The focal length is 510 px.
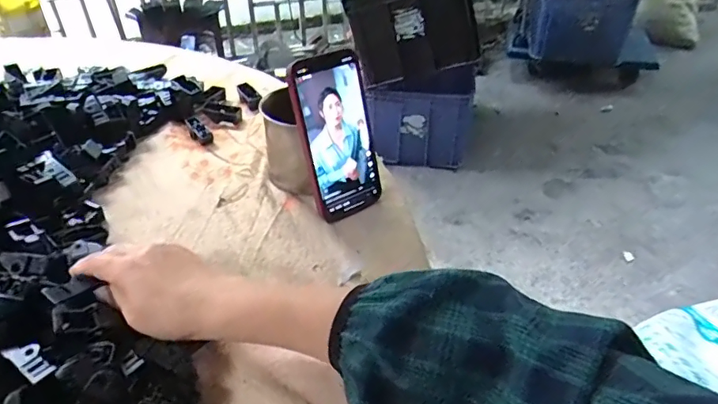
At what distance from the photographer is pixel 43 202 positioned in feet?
1.672

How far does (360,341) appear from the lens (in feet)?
1.057

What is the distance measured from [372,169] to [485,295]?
244 mm

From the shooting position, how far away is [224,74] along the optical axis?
2.473ft

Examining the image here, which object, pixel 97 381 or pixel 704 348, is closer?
pixel 97 381

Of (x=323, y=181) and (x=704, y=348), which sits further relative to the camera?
(x=704, y=348)

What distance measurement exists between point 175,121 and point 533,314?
54.2 cm

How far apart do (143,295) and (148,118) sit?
368mm

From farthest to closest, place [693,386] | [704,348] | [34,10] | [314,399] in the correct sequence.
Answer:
[34,10] → [704,348] → [314,399] → [693,386]

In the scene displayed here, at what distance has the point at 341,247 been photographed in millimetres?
495

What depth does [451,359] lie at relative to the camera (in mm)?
314

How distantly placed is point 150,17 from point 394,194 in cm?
212.9

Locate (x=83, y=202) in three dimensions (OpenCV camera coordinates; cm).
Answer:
(-28.4, 0.0, 52.6)

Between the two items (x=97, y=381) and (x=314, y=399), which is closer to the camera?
(x=97, y=381)

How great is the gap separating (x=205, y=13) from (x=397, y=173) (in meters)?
1.217

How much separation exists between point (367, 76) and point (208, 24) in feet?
3.157

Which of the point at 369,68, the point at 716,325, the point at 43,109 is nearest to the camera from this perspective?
the point at 43,109

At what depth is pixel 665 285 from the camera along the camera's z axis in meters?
1.646

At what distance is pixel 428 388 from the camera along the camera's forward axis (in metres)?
0.313

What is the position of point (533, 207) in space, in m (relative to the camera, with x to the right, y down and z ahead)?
(0.642, 0.022, 1.883)

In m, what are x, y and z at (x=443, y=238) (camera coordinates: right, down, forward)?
(0.290, 0.124, 1.758)

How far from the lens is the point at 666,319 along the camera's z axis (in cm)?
124.7

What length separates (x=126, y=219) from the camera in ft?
1.730
